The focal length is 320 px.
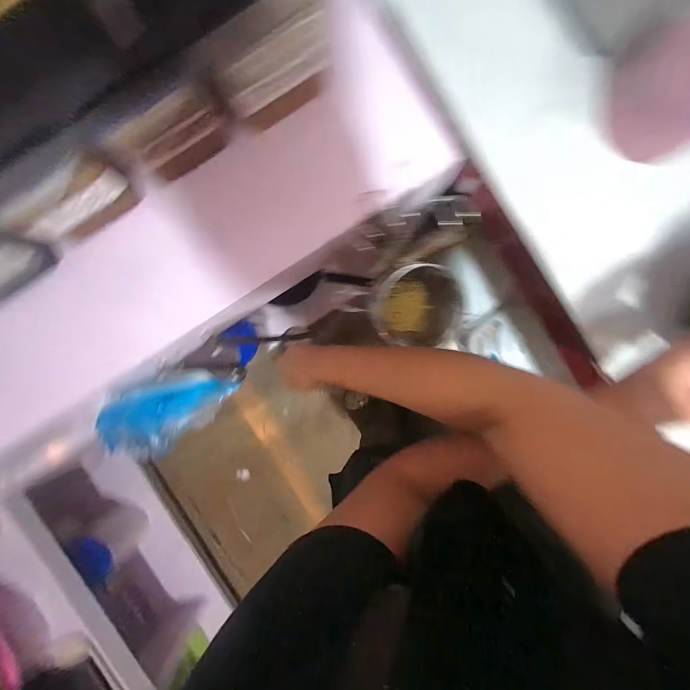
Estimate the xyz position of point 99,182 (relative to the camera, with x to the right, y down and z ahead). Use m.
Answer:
(-0.257, -0.170, 0.333)

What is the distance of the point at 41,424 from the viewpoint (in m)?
0.615

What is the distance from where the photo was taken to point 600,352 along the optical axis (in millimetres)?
372

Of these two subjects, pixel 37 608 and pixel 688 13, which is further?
pixel 37 608

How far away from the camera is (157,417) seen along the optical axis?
508 millimetres

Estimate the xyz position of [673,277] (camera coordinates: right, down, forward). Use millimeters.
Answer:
(368, -75, 356)

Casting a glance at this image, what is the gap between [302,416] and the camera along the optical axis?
4.061 feet

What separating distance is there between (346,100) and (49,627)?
4.281ft

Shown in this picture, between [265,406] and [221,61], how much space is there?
3.521ft

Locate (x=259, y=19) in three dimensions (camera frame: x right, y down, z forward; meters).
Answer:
(-0.080, -0.306, 0.299)

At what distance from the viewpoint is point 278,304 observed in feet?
3.727

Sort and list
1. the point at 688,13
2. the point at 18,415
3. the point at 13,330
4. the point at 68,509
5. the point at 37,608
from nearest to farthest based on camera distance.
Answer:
the point at 688,13 → the point at 13,330 → the point at 18,415 → the point at 37,608 → the point at 68,509

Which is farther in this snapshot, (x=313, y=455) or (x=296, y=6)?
(x=313, y=455)

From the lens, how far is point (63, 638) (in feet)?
2.644

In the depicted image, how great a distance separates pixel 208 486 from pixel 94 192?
48.87 inches

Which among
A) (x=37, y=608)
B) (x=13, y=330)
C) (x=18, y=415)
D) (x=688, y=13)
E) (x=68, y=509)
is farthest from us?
(x=68, y=509)

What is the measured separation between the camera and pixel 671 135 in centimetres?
35.2

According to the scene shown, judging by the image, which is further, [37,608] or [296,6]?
[37,608]

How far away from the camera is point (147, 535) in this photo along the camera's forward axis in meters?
1.176

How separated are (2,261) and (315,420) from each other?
1009mm

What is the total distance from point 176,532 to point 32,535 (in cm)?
55.5

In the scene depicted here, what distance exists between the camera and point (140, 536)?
115.7cm

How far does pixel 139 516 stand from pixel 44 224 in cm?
119.2
